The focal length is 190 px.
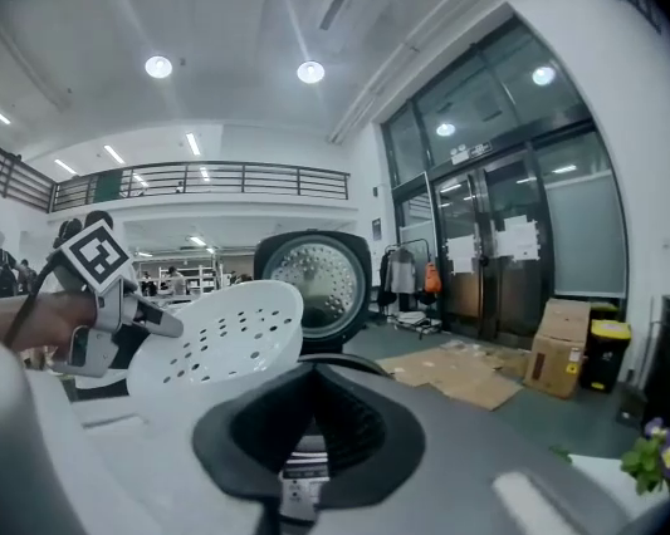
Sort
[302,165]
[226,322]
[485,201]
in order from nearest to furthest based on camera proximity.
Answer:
[226,322] < [485,201] < [302,165]

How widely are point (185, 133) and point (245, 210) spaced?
2.817 m

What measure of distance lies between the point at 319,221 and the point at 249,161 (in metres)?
2.224

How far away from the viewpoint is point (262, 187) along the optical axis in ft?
12.770

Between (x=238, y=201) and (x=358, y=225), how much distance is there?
2804mm

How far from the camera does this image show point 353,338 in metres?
3.007

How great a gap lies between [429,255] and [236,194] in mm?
3685

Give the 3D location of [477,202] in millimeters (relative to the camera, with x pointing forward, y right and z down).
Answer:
(2374, 2063, -935)

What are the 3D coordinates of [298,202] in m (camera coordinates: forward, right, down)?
(3.950, -0.773, -1.410)

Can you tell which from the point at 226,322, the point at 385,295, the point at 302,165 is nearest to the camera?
the point at 226,322

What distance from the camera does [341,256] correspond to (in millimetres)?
425

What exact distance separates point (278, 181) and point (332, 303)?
172.88 inches

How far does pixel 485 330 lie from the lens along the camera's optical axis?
90.61 inches

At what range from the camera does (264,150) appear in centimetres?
398.0

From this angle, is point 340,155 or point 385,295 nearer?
point 385,295

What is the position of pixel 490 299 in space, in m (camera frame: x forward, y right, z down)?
(2.268, 2.187, 0.428)

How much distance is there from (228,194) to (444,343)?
4.544m

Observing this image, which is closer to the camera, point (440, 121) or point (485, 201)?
point (485, 201)

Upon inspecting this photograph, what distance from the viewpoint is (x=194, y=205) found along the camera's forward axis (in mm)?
3015

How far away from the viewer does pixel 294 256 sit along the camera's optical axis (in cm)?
40.7

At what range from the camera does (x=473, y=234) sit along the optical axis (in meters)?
2.485

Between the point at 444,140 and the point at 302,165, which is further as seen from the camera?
the point at 302,165

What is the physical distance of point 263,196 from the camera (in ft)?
11.844
